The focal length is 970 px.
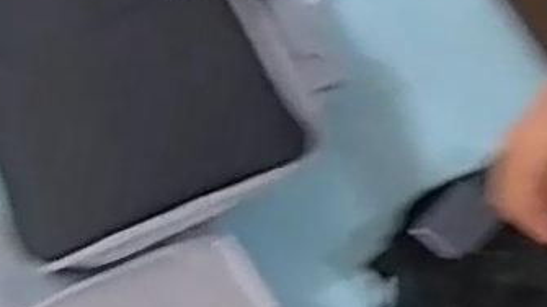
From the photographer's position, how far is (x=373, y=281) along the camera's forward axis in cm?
92.1

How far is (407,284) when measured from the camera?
2.999 feet

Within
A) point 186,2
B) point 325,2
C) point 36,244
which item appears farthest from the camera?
point 325,2

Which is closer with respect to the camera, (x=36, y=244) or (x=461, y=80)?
(x=36, y=244)

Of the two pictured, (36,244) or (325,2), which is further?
(325,2)

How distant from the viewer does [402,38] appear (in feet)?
3.889

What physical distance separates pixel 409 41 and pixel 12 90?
1.634 ft

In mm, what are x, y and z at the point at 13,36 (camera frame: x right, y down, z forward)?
(-254, -114, 936)

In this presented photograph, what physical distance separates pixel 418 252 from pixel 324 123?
0.183 metres

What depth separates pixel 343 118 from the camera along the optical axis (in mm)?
1023

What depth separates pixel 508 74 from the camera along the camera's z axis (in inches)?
45.11

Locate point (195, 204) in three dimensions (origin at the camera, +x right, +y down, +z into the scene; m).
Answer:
(-0.072, 0.047, 0.886)

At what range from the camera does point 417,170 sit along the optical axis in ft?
3.374

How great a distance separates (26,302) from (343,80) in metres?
0.393

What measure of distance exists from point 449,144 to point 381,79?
105mm

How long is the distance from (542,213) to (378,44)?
1.424 feet

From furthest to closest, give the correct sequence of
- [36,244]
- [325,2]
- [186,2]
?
1. [325,2]
2. [186,2]
3. [36,244]

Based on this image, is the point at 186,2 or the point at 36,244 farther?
the point at 186,2

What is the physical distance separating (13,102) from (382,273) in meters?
0.383

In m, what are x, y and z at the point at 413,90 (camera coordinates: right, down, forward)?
(0.164, -0.074, 1.143)

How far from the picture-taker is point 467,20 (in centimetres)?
119.2

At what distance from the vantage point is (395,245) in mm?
912

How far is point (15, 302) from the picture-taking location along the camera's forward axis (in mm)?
856
